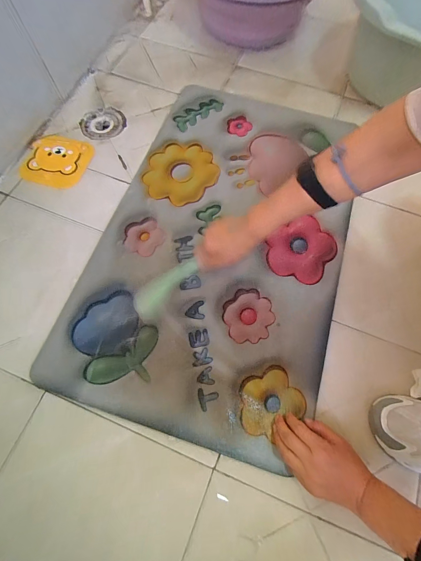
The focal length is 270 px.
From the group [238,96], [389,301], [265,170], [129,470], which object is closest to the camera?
[129,470]

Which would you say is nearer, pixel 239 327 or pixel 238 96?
pixel 239 327

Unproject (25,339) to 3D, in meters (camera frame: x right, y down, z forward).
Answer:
(-0.319, 0.103, 0.468)

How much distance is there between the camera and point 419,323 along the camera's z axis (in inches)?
19.22

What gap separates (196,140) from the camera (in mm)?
632

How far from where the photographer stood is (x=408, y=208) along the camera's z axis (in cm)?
56.4

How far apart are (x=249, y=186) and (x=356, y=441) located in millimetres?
516

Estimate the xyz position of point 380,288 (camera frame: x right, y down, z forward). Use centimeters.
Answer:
(33.0, 1.7, 51.6)

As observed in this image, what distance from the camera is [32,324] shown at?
480mm

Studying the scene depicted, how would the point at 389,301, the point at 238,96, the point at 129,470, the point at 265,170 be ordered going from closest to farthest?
1. the point at 129,470
2. the point at 389,301
3. the point at 265,170
4. the point at 238,96

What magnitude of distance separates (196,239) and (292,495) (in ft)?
1.48

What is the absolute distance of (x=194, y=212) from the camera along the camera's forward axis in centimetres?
56.6

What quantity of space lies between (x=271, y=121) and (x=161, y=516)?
0.81 m

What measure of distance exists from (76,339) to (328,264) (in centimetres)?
47.9

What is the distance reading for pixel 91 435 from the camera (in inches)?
16.44

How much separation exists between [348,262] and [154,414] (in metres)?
0.45

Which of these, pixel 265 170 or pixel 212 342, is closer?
pixel 212 342

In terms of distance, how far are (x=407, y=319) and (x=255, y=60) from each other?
0.73 m

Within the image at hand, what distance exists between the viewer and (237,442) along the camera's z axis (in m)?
0.41

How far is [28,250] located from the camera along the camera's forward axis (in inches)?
21.20

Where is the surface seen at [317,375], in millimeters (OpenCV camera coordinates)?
(181, 161, 446)

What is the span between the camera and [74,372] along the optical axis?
438 millimetres
